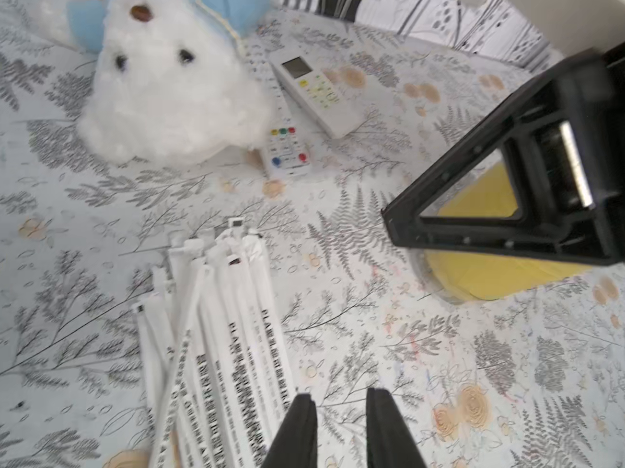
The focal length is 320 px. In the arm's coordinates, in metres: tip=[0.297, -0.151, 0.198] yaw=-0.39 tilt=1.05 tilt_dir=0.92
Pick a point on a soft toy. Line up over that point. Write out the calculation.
Soft toy: pixel (179, 102)
Going straight down, the gripper lands at: (238, 416)
Error right in the picture ≈ -0.083 m
Error up in the picture ≈ 0.186 m
Picture right, in the arm's axes = (cos(yaw), sin(yaw)) = (cos(-0.39), sin(-0.39)) = (0.925, -0.380)
Picture up, in the arm's axes = (-sin(yaw), cos(yaw)) = (0.380, 0.925)
Move = error right * picture right + error up * picture up = -0.083 * (0.925, -0.380) + 0.186 * (0.380, 0.925) = (-0.006, 0.204) m
Goal = tip + move = (0.297, -0.151) + (-0.006, 0.204) = (0.291, 0.053) m
Distance to move = sqrt((-0.006)^2 + 0.204^2) = 0.204 m
Lined up before the move (within 0.02 m)? 0.204 >= 0.02, so no
